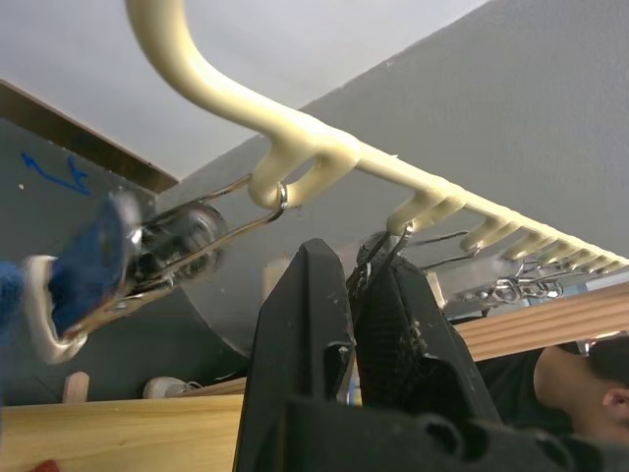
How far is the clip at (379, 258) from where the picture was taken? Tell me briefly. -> Somewhere near 0.088 m.
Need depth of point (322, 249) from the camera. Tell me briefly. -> Around 0.085 m.
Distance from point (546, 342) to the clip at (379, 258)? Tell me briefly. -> Roughly 0.386 m.
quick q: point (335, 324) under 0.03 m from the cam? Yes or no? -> No
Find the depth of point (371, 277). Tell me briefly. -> That's 0.085 m.
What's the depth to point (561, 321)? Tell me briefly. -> It's 0.381 m away.
